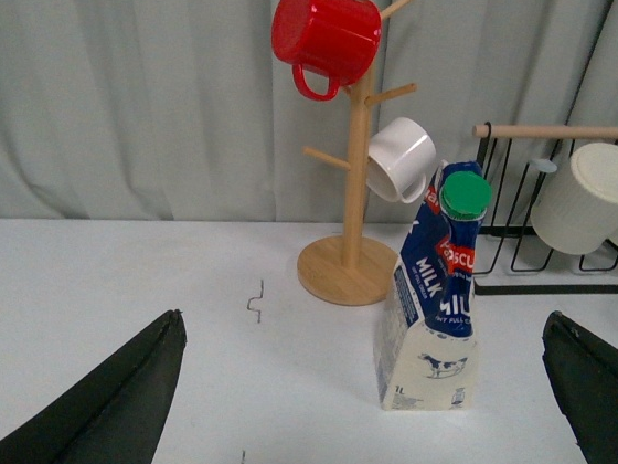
In this image, the green cap at (x=466, y=192) sits on the gripper's right.
Along the tool axis, the green cap at (x=466, y=192) sits beyond the tool tip by 17.7 centimeters.
Depth-wise, along the approach, the cup at (x=402, y=149) lies in front of the fingers by 36.8 centimeters.
With the gripper as reference, the cup at (x=402, y=149) sits to the right.
